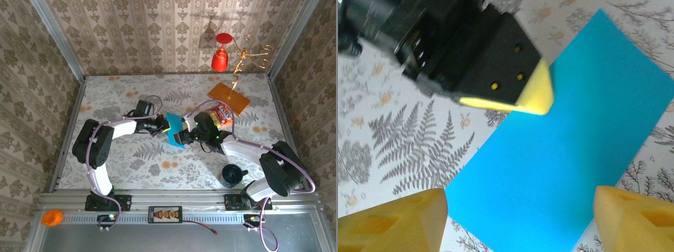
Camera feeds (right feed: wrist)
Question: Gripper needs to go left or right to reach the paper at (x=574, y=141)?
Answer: Right

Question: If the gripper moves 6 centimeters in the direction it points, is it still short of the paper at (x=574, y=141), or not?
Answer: Yes

